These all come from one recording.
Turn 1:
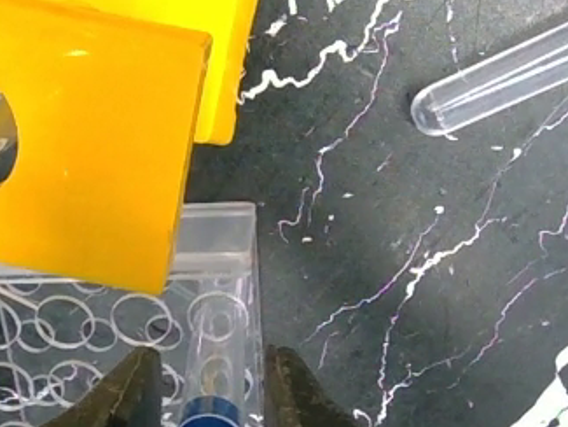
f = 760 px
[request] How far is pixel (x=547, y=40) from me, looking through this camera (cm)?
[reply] 19.1
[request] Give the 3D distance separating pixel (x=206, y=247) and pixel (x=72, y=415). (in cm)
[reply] 8.7
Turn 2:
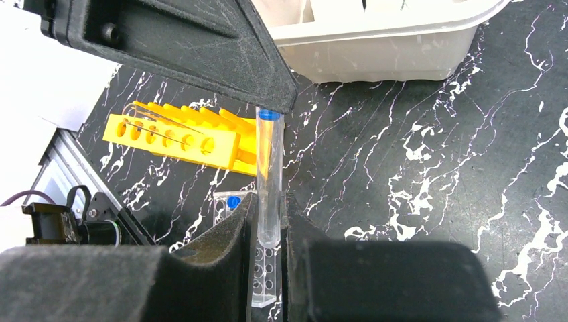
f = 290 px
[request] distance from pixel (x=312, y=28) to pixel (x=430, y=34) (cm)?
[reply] 8.6
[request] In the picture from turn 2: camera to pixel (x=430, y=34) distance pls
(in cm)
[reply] 20.5
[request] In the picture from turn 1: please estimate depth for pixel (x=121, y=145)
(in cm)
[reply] 10.7
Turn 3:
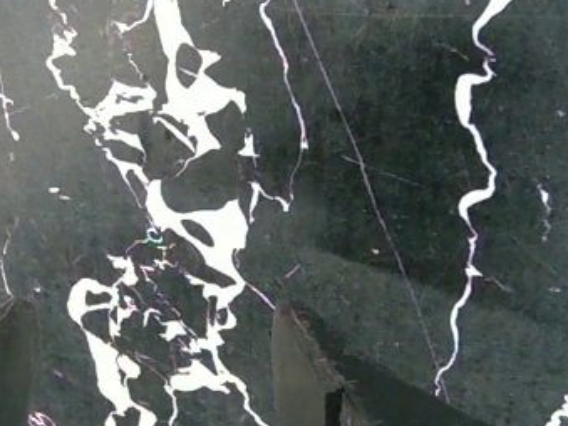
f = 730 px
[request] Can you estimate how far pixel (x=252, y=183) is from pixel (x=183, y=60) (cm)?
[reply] 3.2
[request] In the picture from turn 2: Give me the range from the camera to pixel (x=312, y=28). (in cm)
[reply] 22.4
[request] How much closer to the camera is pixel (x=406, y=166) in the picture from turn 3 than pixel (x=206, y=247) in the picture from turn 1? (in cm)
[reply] 3.3
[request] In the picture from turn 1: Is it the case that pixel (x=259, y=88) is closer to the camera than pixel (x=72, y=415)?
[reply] no
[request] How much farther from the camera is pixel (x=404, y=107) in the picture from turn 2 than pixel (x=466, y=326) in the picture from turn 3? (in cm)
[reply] 15.7
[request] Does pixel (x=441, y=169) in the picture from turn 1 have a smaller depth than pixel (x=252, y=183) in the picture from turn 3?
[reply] no
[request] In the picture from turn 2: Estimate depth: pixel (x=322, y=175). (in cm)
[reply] 35.3
